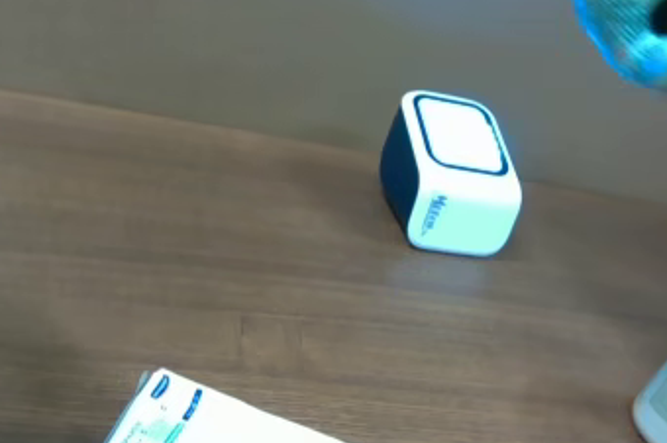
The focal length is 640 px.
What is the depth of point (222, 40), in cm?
56.8
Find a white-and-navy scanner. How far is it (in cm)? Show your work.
Position in the image: (456, 171)
Opposite edges: (381, 165), (519, 183)
Apparent size = √((519 - 381)² + (183 - 165)²) = 139 px
Real size ≈ 11.5 cm
Depth = focal length × real size / apparent size = 640 × 11.5 / 139 = 52.9 cm
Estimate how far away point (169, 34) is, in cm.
56.2
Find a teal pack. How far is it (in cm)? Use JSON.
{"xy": [624, 10], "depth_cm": 32.5}
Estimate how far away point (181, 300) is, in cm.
39.1
